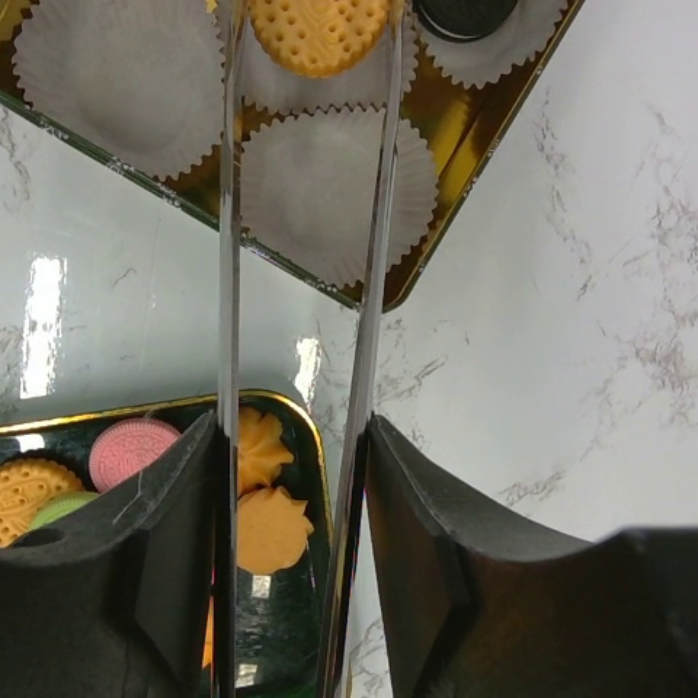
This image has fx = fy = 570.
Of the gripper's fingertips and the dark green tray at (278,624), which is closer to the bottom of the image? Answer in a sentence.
The dark green tray at (278,624) is nearer the bottom of the image than the gripper's fingertips.
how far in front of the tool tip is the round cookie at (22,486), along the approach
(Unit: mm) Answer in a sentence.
For the fingertips to be even with the round cookie at (22,486), the arm must advance 34 millimetres.
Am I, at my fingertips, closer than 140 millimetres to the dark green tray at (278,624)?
No.
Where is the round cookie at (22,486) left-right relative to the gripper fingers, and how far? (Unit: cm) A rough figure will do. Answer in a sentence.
To be in line with the round cookie at (22,486), the fingertips should slide 12 centimetres left.
